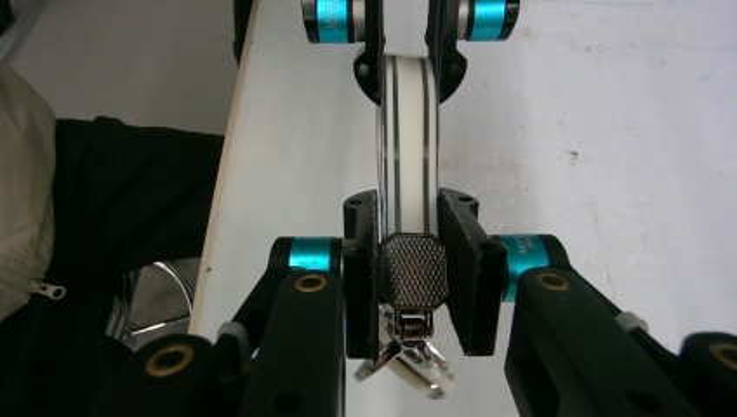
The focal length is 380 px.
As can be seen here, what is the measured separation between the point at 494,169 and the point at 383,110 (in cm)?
18.3

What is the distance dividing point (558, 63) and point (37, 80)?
136.7cm

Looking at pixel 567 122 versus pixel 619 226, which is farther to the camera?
pixel 567 122

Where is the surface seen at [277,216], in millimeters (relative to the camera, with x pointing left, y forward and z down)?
(61, 256, 6)

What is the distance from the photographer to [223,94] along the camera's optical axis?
3.519 ft

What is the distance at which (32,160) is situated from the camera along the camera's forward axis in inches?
12.75

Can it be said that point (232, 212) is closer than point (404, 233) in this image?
No

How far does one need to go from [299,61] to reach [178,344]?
0.294 meters

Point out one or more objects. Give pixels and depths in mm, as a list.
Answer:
- strap (405, 131): 116 mm
- metal clasp (409, 357): 95 mm

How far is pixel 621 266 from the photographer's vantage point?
251 mm

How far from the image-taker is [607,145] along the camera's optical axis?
11.43 inches

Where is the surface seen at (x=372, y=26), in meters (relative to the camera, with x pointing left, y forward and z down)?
(-0.001, 0.111, -0.053)

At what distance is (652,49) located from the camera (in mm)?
334

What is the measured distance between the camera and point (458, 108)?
29.9 cm

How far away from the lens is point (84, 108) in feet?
3.426

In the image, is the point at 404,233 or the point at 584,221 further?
the point at 584,221

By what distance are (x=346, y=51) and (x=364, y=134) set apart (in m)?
0.085

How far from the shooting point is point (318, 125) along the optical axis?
0.943 feet
